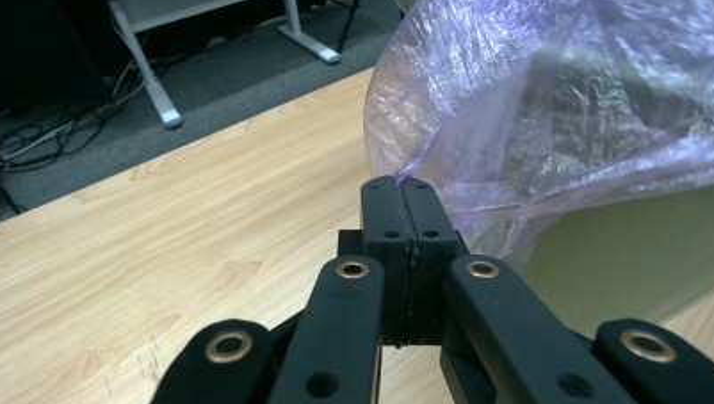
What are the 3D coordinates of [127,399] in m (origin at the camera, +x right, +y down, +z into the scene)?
(-0.139, 0.120, 0.233)

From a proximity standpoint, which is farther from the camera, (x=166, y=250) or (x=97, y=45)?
(x=97, y=45)

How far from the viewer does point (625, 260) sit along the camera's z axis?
0.16 meters

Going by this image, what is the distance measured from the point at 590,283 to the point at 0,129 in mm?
2102

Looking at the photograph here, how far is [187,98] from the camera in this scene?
1.67 m

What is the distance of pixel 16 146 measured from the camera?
1487 millimetres

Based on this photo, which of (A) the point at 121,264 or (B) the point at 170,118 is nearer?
(A) the point at 121,264

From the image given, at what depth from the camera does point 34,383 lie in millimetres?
244

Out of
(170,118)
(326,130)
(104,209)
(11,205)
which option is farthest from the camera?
(170,118)

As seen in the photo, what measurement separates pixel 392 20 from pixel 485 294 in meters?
2.26

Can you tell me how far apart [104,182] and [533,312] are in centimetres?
41.0

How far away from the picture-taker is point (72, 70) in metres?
1.38

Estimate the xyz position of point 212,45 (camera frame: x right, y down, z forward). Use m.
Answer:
(-0.736, -0.800, 1.983)

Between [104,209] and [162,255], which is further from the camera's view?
[104,209]

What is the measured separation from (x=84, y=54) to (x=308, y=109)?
1306mm

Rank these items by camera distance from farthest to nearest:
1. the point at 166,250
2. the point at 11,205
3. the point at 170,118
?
the point at 170,118
the point at 11,205
the point at 166,250

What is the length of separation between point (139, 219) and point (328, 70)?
1570 millimetres

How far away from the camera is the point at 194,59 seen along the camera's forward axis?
1.91m

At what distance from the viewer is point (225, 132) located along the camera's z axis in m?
0.41

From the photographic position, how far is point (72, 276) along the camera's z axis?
297 millimetres

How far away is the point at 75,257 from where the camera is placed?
12.22 inches

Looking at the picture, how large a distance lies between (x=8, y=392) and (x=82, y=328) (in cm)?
4.8

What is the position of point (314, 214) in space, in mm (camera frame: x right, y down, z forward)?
(-36, 11, 328)
